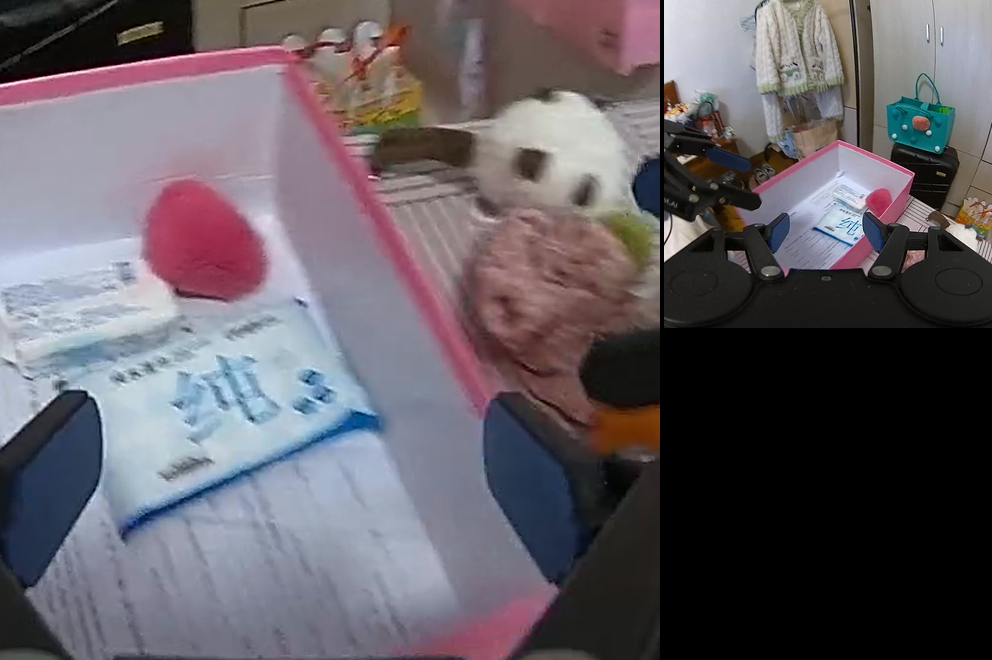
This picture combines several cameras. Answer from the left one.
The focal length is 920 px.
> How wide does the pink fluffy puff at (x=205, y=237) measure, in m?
0.067 meters
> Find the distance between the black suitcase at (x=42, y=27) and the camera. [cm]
92.1 centimeters
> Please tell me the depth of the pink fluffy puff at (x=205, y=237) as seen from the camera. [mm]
440 millimeters
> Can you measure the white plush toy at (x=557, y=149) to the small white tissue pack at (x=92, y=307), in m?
0.250 meters
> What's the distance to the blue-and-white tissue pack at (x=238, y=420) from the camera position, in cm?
38.8 centimeters
